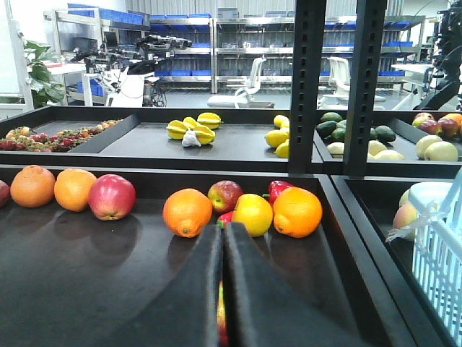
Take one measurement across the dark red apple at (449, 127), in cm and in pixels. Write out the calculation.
True size: about 7.0 cm
Edges: (446, 119), (453, 136)
Size in the image = sqrt((453 - 446)^2 + (136 - 119)^2) = 18 px
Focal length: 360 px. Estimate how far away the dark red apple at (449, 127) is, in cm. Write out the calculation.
Depth = focal length * true size / size in the image = 360 * 7.0 / 18 = 140.0 cm
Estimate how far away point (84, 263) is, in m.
0.620
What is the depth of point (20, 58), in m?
1.557
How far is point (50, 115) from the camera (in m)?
1.705
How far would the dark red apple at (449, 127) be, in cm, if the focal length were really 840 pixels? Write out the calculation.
Depth = focal length * true size / size in the image = 840 * 7.0 / 18 = 326.7 cm
